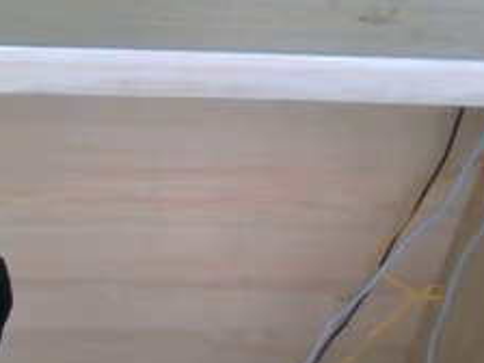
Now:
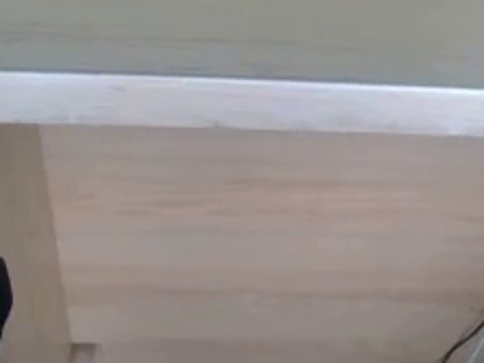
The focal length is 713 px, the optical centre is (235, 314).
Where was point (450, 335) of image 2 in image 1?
[322, 325]
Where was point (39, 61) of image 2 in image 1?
out of view
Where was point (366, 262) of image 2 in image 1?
[219, 250]
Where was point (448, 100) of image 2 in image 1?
out of view
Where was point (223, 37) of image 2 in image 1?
out of view
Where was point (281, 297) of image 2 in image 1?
[141, 286]
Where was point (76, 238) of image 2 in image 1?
out of view
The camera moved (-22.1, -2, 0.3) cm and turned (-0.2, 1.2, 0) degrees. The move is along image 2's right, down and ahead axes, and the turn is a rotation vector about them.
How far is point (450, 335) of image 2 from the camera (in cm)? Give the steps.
Match in image 1: (322, 325)
Lens distortion: small
Corrected for the turn = (322, 325) rotated by (0.2, -1.2, 0) degrees = (307, 322)
Parallax in x = 307 − 450 = -143 px
Pixels from centre = 307 − 235 = 72 px
Depth = (focal length × move right − pixels from centre × move ahead) / parallax = (713 × (-22.1) − 72 × 0.3) / (-143) = (-15757.3 − 21.6) / (-143) = -15778.9 / (-143) = 110.3 cm
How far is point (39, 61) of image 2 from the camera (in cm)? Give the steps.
Match in image 1: out of view, so can't triangulate
Depth ≈ 23.0 cm
